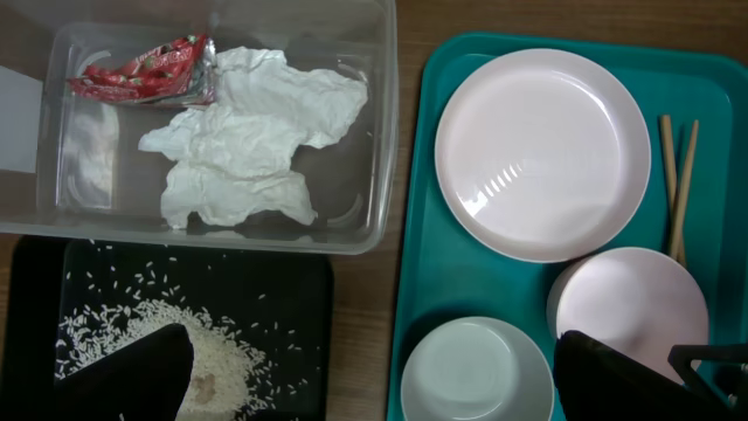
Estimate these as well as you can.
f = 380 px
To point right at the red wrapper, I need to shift 177 millimetres to the left and 34 millimetres up.
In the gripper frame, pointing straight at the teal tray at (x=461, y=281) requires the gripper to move down.
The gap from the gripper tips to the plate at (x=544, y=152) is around 309 millimetres.
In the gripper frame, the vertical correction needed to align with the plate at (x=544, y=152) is 32 millimetres down.
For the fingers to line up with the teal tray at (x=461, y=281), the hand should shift 79 millimetres to the right.
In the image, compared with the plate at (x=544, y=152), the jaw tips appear lower.
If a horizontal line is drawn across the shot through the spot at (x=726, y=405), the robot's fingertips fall above it.
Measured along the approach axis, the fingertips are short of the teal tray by 213 millimetres.
